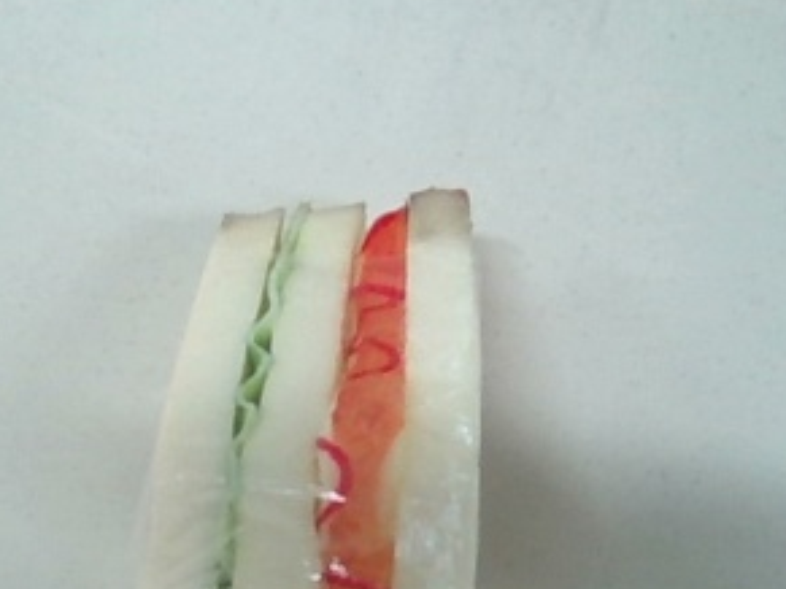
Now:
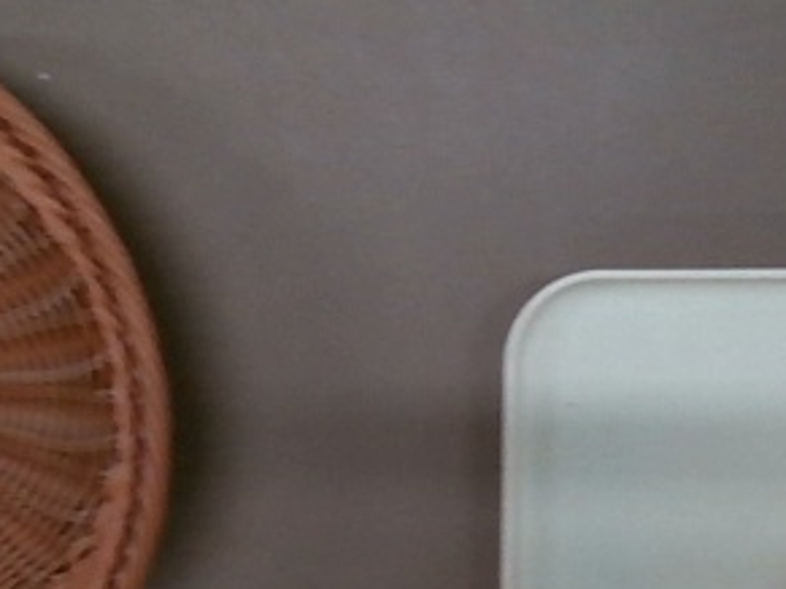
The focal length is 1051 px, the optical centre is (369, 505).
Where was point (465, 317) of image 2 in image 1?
out of view
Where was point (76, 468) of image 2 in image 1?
out of view
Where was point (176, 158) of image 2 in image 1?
out of view
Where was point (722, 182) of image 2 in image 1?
out of view
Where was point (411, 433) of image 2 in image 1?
out of view
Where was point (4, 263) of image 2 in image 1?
out of view
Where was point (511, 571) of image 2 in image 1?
out of view
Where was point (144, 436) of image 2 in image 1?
out of view
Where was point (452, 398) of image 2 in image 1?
out of view
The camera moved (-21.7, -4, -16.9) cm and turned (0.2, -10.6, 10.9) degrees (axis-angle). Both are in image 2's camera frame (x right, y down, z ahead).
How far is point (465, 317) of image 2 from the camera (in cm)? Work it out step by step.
Match in image 1: out of view, so can't triangulate
Depth ≈ 40.3 cm
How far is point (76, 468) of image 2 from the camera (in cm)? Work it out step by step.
Match in image 1: out of view, so can't triangulate
Depth ≈ 43.1 cm
